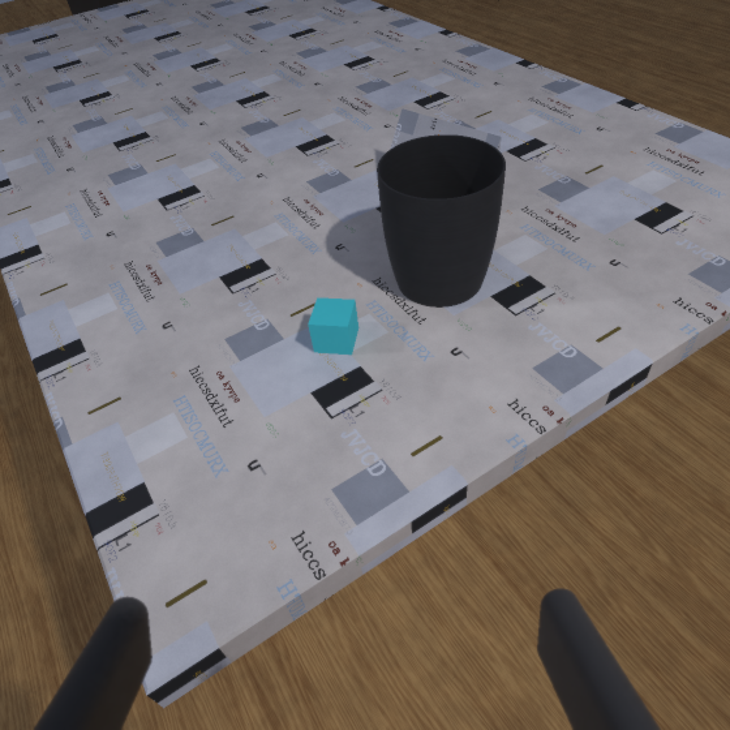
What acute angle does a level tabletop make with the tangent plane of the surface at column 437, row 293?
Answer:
About 79 degrees.
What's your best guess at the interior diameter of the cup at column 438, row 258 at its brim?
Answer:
About 8.9 centimetres.
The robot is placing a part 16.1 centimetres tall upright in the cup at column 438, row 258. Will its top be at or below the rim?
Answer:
No.
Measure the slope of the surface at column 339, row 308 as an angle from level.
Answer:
About 0 degrees.
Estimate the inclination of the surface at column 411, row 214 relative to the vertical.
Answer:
About 1 degree.
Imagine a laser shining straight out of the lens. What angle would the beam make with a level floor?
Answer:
About 47 degrees.
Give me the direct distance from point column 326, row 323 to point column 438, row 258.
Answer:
About 9.4 centimetres.
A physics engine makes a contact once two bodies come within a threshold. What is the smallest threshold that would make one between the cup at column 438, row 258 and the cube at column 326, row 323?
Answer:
About 4.5 centimetres.
